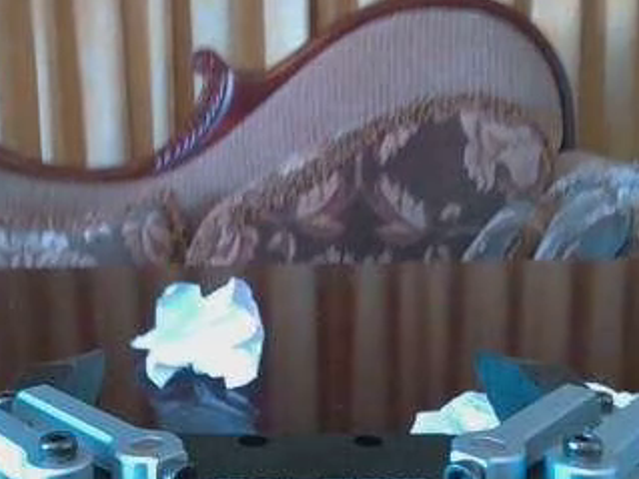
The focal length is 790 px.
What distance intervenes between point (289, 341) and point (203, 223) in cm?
110.1

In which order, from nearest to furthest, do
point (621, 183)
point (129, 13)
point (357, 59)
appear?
point (621, 183) → point (357, 59) → point (129, 13)

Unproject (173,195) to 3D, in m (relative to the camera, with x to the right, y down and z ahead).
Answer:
(-0.307, -0.093, 1.624)

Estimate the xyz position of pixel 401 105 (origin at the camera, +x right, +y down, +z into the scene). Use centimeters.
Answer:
(15.8, -26.3, 153.3)

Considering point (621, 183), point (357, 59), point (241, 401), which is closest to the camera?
point (241, 401)

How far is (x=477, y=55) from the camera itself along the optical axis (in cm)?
168.4

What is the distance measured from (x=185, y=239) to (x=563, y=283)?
1.130m

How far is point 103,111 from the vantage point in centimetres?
224.7

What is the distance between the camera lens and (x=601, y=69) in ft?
7.539

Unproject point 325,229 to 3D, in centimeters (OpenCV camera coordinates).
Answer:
(0.9, -2.1, 151.3)

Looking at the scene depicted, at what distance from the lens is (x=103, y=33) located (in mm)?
2195

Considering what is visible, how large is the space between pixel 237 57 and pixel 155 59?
242mm

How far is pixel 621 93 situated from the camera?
2.314 m

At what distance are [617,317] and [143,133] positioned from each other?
6.347 feet

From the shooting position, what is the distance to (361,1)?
87.43 inches

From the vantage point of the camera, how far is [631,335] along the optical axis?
0.483 m

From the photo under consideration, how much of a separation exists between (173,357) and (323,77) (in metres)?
1.386

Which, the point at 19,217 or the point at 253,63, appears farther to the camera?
the point at 253,63

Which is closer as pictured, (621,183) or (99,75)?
(621,183)

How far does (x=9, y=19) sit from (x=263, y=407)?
2126mm

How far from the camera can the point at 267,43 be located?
2.230m

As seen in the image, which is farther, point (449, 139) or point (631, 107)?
point (631, 107)

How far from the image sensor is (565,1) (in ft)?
7.355
